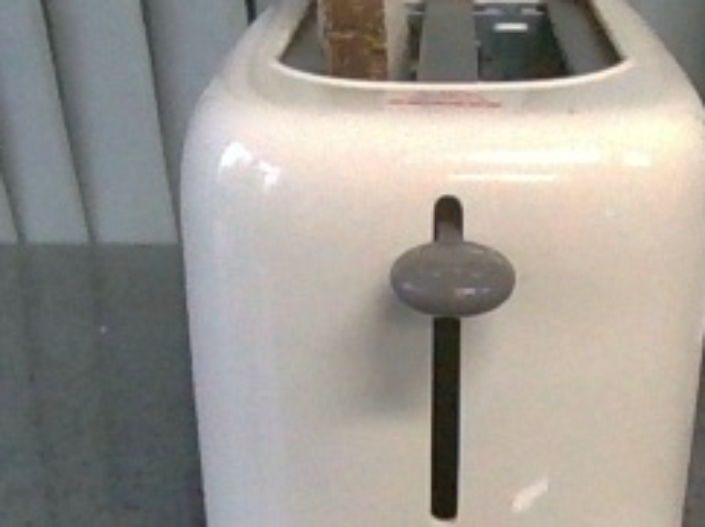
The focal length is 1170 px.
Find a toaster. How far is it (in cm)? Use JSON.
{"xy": [450, 263], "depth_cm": 22.0}
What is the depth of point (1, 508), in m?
0.403
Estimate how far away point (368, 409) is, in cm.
25.8
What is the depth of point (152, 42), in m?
0.573
